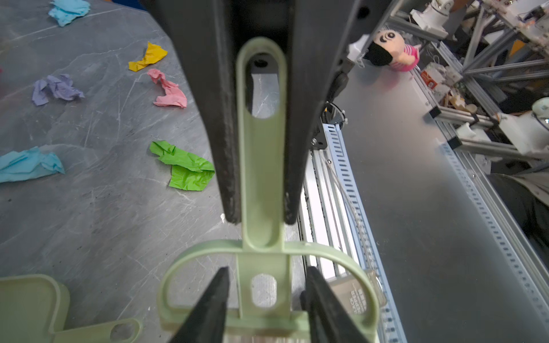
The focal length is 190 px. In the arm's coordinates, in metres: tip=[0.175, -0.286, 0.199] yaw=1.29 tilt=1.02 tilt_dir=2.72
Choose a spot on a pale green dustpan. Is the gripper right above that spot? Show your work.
Pale green dustpan: at (264, 254)
Where the gripper would land: (266, 279)
Gap right in the picture ~ -0.006 m
Gap up in the picture ~ 0.009 m
Picture right, in the arm's axes = (cos(yaw), sin(yaw)) = (cos(1.29), sin(1.29)) = (0.277, 0.961)
Picture up, in the arm's axes = (-sin(yaw), cos(yaw)) = (-0.961, 0.277)
Move = gap right * picture right + gap up * picture up = -0.006 * (0.277, 0.961) + 0.009 * (-0.961, 0.277) = (-0.010, -0.003) m
Goal = tip + move = (0.175, -0.286) + (-0.010, -0.003) = (0.165, -0.289) m
Length of the move = sqrt((-0.010)**2 + (-0.003)**2) = 0.010 m
Lined up (within 0.02 m)? 0.010 < 0.02, so yes
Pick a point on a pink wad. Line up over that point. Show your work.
Pink wad: at (174, 98)
Where the gripper would land: (266, 279)
Gap right in the picture ~ -0.132 m
Gap up in the picture ~ 0.286 m
Picture right, in the arm's axes = (cos(yaw), sin(yaw)) = (cos(1.29), sin(1.29)) = (0.277, 0.961)
Picture up, in the arm's axes = (-sin(yaw), cos(yaw)) = (-0.961, 0.277)
Move = gap right * picture right + gap up * picture up = -0.132 * (0.277, 0.961) + 0.286 * (-0.961, 0.277) = (-0.311, -0.048) m
Goal = tip + move = (0.175, -0.286) + (-0.311, -0.048) = (-0.136, -0.334) m
Length of the move = sqrt((-0.311)**2 + (-0.048)**2) = 0.315 m
Lined up before the move (within 0.02 m)? 0.315 >= 0.02, so no
